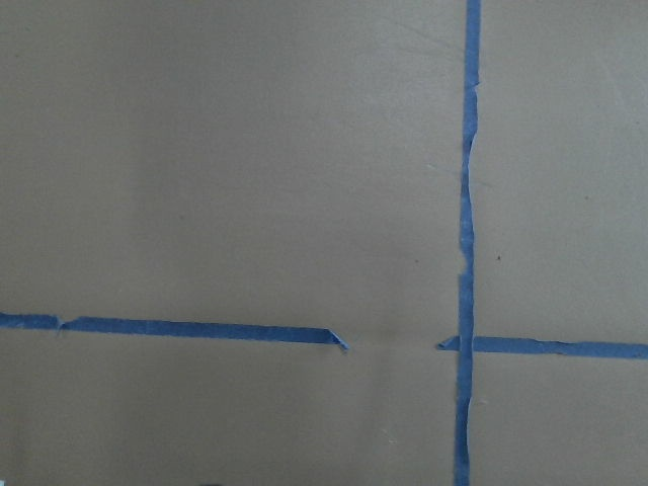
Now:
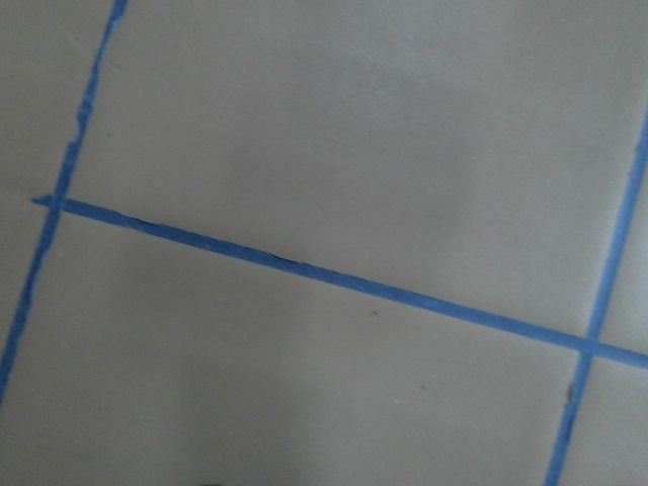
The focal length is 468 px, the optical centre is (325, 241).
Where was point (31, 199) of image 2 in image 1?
[437, 346]
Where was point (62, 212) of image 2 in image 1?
[473, 352]
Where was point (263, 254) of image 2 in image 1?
out of view
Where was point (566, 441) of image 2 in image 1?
out of view
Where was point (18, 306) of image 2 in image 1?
[455, 470]
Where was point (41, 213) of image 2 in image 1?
[451, 359]
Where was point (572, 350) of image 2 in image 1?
out of view
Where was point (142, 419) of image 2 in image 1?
out of view
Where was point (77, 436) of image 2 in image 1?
out of view
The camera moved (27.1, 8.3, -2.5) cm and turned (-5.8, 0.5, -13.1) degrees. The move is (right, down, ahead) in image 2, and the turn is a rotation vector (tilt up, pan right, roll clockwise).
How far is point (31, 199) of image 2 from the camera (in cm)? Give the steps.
Match in image 1: (437, 346)
Lens distortion: small
Corrected for the turn = (437, 346) rotated by (5.8, -0.5, 13.1) degrees = (410, 319)
Shift in x = 410 - 31 = 379 px
Pixels from centre = 410 - 325 = 85 px
Depth = (focal length * move right - pixels from centre * move ahead) / shift = (468 * 27.1 - 85 * (-2.5)) / 379 = (12682.8 - (-212.5)) / 379 = 12895.3 / 379 = 34.0 cm
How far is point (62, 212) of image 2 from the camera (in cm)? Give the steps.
Match in image 1: (473, 352)
Lens distortion: small
Corrected for the turn = (473, 352) rotated by (5.8, -0.5, 13.1) degrees = (442, 332)
Shift in x = 442 - 62 = 380 px
Pixels from centre = 442 - 325 = 117 px
Depth = (focal length * move right - pixels from centre * move ahead) / shift = (468 * 27.1 - 117 * (-2.5)) / 380 = (12682.8 - (-292.5)) / 380 = 12975.3 / 380 = 34.1 cm
